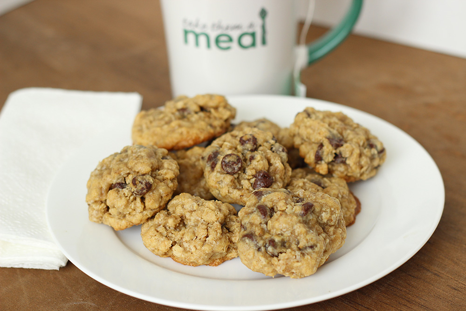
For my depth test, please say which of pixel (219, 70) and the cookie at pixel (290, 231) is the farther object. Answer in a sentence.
I'd go with pixel (219, 70).
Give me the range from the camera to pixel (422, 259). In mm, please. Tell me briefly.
396 mm from the camera.
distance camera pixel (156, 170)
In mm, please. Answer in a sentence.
That's 401 mm.
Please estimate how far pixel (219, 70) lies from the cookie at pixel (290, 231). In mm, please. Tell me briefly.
Straight line: 193 mm.
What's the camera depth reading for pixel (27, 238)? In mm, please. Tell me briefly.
Approximately 401 mm.
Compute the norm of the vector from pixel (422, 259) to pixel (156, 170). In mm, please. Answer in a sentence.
My estimate is 168 mm.
